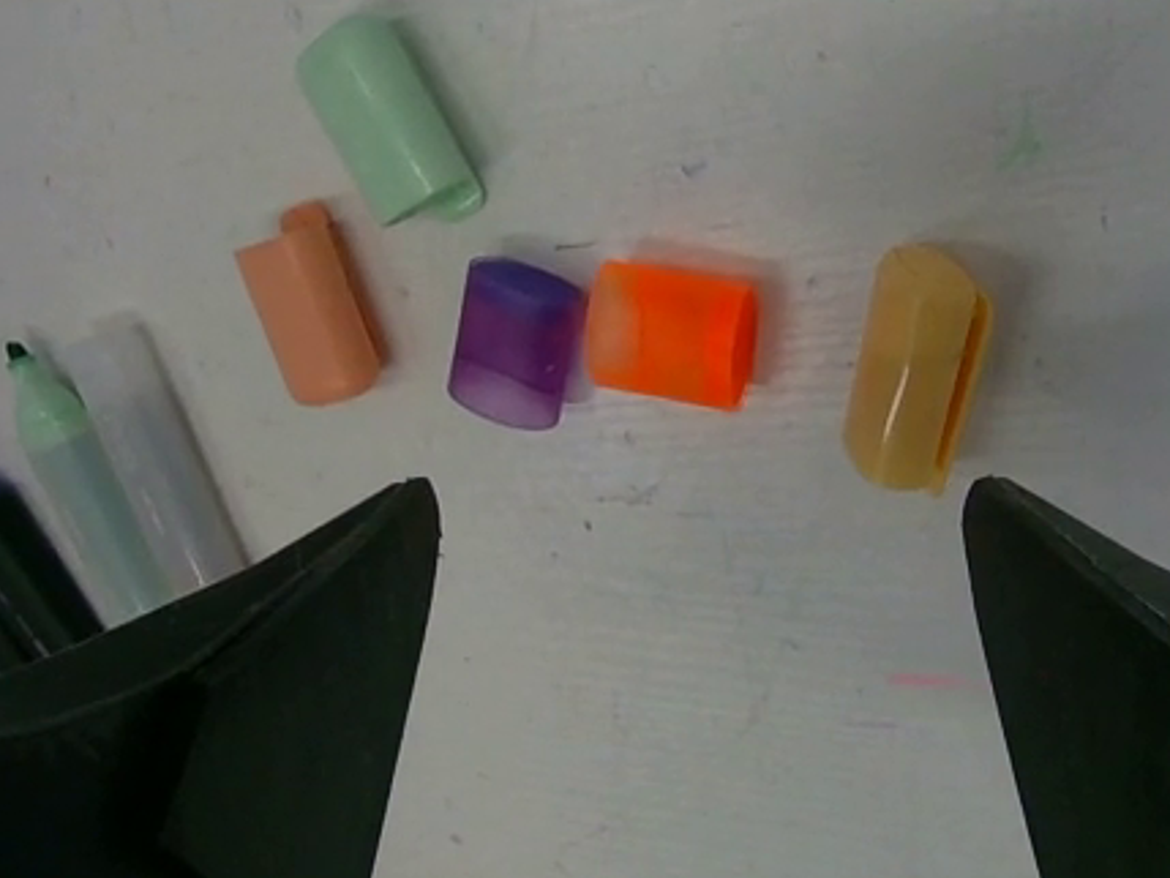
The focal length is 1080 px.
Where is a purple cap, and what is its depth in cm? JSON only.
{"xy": [519, 320], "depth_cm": 22.1}
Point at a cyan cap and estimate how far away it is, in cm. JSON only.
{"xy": [369, 96], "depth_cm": 21.4}
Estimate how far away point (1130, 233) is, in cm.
18.3
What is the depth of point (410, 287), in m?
0.246
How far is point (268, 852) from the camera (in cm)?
9.0
